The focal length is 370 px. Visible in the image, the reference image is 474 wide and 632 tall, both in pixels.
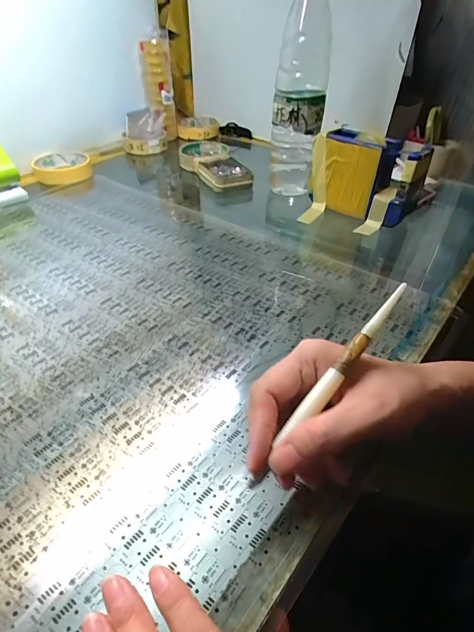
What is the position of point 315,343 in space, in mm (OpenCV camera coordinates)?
(45, 18, 213)

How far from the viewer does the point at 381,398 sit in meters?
0.181

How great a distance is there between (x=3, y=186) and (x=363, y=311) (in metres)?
0.518

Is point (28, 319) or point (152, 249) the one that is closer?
point (28, 319)

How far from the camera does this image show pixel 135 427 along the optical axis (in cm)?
23.8

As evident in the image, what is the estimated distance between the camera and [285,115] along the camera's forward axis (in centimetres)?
52.1

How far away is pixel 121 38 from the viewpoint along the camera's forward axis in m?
0.746

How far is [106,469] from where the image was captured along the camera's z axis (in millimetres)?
212

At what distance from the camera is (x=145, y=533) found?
182mm

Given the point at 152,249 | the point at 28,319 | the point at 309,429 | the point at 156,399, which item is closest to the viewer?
the point at 309,429

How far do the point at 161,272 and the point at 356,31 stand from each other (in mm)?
563

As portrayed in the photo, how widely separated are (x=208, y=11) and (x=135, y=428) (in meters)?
0.784

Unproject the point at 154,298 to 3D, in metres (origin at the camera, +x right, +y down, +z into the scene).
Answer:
(-0.080, -0.014, 0.362)

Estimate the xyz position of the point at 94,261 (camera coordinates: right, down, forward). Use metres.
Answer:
(-0.158, -0.056, 0.419)

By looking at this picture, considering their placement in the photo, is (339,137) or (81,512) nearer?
(81,512)

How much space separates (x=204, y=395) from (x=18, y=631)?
16.6 cm

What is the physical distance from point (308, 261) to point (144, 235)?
0.201 m

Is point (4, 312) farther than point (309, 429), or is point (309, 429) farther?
point (4, 312)

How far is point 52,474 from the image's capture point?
209 mm

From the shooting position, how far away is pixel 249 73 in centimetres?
71.7

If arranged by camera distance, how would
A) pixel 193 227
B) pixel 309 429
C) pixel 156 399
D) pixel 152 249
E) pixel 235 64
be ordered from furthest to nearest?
1. pixel 235 64
2. pixel 193 227
3. pixel 152 249
4. pixel 156 399
5. pixel 309 429

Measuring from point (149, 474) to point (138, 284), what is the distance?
218mm

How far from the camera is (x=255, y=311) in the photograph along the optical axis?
0.344 meters
